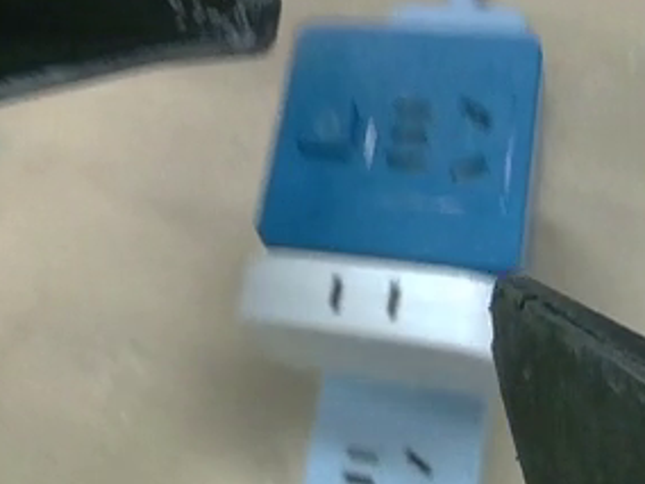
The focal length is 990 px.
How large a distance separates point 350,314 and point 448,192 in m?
0.034

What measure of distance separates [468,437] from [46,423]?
0.444 ft

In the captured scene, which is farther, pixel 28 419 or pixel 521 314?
pixel 28 419

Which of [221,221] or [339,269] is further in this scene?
[221,221]

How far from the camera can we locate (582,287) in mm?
296

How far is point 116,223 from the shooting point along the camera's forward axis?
33.4 centimetres

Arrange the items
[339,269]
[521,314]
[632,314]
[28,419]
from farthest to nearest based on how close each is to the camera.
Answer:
1. [28,419]
2. [632,314]
3. [339,269]
4. [521,314]

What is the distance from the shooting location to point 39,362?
321 millimetres

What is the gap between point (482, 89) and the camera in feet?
0.743

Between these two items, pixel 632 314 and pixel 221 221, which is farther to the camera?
pixel 221 221

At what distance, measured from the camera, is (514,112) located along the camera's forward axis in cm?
22.3

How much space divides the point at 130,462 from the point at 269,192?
0.118 meters

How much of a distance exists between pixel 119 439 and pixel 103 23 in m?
0.177

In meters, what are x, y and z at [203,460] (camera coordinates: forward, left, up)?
(0.300, 0.036, -0.064)

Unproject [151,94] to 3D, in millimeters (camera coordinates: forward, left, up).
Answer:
(350, 62, 53)

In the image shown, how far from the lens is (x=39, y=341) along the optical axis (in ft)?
1.063

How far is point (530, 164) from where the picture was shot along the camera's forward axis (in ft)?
0.718

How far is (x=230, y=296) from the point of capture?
317 millimetres

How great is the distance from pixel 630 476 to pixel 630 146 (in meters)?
0.215

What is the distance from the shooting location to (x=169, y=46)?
0.174 metres

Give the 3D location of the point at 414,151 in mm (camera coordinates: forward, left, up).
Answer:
(225, -20, 21)

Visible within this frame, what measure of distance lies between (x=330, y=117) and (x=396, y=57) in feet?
0.071

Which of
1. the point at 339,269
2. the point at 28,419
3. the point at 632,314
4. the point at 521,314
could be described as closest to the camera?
the point at 521,314
